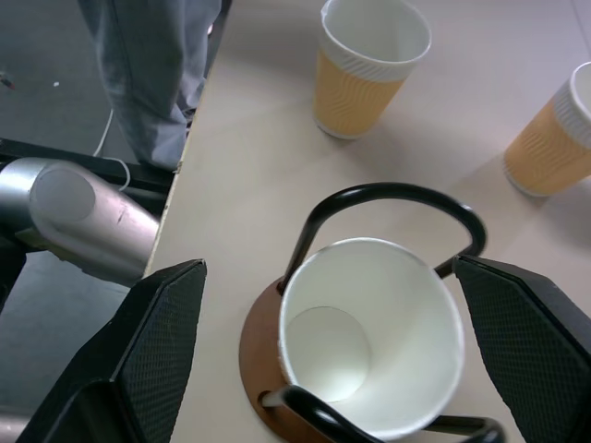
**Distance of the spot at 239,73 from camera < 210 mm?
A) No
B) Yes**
A) No

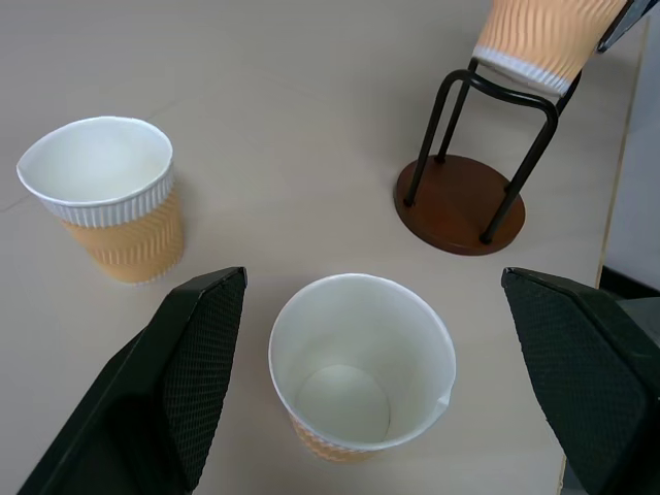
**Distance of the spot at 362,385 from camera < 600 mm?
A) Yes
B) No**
A) Yes

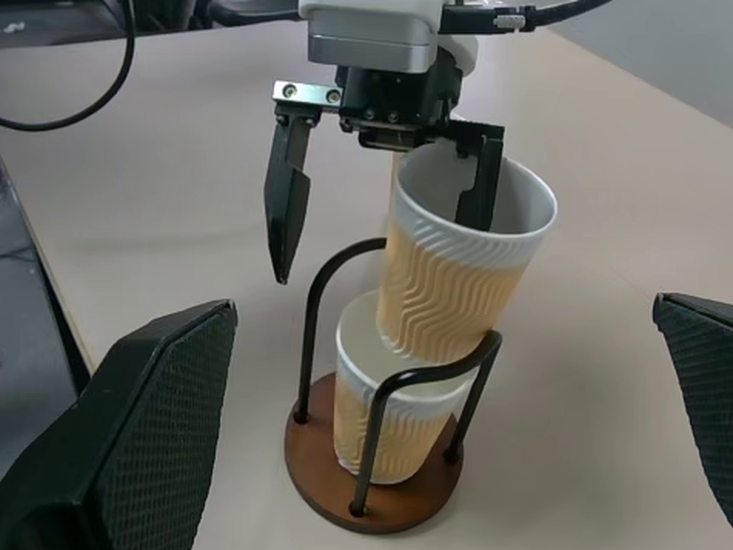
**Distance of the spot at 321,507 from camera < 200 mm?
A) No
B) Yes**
A) No

